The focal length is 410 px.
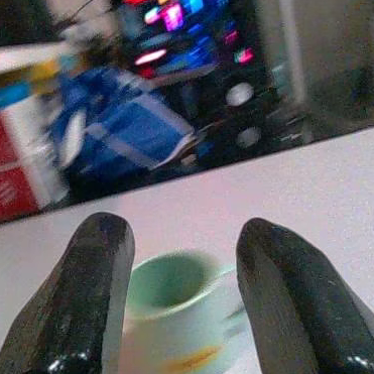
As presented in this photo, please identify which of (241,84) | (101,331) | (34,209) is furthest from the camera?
(241,84)

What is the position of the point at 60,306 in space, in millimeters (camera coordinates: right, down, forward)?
(-20, 19, 62)

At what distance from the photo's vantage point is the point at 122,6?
1.15 metres

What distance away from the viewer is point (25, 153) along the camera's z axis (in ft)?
2.47

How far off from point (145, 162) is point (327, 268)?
0.74m

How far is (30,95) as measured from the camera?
0.84m

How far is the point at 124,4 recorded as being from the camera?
1.15 meters

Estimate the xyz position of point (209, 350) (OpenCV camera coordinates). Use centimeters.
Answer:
(1.6, 11.9, 29.6)

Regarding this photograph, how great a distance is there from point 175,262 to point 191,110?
722 mm

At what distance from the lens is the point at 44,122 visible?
86.9 cm

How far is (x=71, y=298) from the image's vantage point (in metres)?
0.06

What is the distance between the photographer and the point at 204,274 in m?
0.31

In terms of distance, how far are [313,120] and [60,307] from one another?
86.4cm

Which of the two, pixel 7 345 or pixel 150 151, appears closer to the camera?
pixel 7 345

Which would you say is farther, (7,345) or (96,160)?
(96,160)

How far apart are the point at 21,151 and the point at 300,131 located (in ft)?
1.85

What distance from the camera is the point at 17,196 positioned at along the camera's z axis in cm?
77.4

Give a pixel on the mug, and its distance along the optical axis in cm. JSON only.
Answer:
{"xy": [181, 314], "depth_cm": 27.9}
